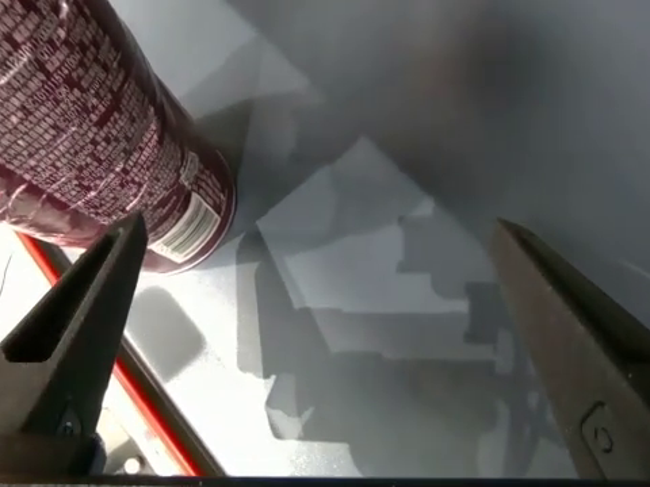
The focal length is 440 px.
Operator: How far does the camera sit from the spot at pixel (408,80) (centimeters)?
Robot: 22.7 cm.
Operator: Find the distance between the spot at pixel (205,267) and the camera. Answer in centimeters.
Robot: 20.2 cm.
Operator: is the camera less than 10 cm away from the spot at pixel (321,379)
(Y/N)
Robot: N.
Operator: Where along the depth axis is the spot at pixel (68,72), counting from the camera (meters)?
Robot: 0.084 m.
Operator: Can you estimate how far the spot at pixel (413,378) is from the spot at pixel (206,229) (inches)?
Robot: 4.2 in.
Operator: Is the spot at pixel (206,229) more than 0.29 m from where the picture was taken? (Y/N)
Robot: N.
